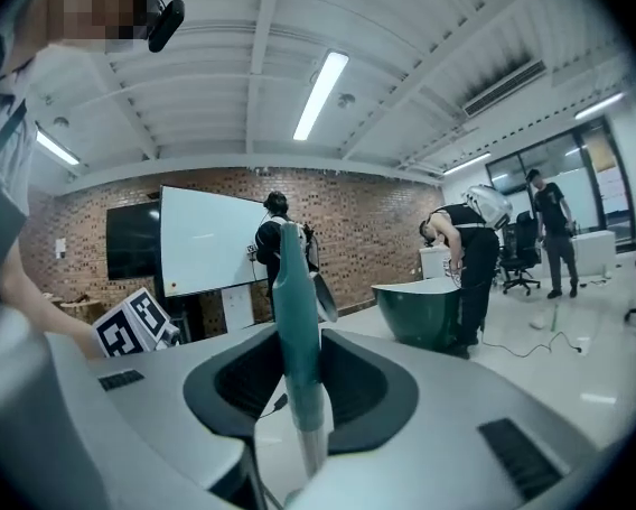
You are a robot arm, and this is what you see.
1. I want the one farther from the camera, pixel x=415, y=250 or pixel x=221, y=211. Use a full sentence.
From the camera's viewpoint, the farther of pixel x=415, y=250 and pixel x=221, y=211 is pixel x=415, y=250.
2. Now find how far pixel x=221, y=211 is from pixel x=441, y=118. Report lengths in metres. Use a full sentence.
Pixel x=221, y=211 lies at a distance from pixel x=441, y=118 of about 3.47 m.
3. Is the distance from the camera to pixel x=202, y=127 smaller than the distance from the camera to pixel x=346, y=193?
Yes.
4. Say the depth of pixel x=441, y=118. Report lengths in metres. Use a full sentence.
The z-distance from the camera to pixel x=441, y=118 is 1.92 m.
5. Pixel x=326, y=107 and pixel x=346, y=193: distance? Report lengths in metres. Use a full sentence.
As the crow flies, pixel x=326, y=107 to pixel x=346, y=193 is 1.39 m.
